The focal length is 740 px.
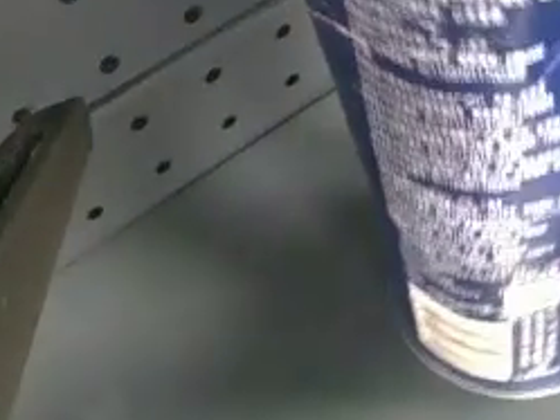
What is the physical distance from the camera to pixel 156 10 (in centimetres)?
17.3

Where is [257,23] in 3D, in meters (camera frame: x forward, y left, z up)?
(0.196, 0.006, 0.050)

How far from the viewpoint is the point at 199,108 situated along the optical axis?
20.9 cm

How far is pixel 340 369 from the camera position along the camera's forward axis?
0.201m

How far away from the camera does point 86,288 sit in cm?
22.0

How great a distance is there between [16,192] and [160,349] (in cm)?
11.7

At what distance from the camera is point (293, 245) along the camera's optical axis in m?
0.219

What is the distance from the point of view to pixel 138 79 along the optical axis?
0.613 ft

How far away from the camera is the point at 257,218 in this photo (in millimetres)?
224

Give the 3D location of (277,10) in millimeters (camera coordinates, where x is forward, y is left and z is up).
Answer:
(197, 0, 54)

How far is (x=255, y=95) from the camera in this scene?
0.719ft

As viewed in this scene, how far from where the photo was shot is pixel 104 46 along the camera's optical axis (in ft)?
0.564

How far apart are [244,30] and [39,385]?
11.2 cm

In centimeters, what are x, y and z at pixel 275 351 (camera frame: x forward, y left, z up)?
(20.5, 0.1, -3.9)
